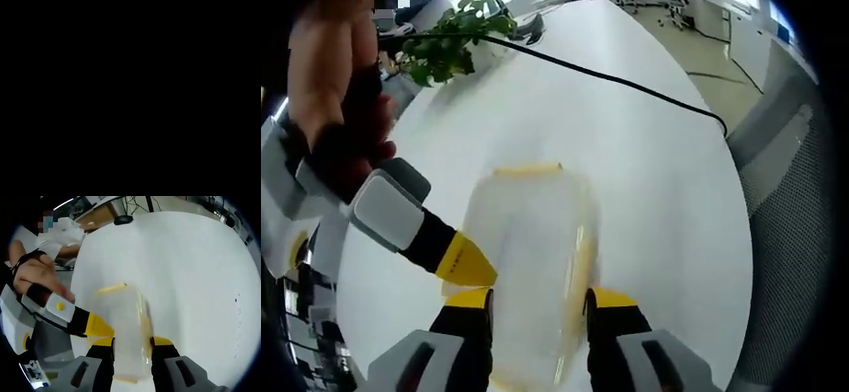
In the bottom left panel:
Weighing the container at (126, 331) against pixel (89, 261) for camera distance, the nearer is the container at (126, 331).
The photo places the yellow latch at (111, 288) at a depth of 0.232 meters.
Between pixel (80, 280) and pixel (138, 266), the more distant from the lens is pixel (80, 280).
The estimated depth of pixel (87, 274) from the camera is 0.276 meters.
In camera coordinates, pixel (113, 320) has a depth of 0.211 meters.
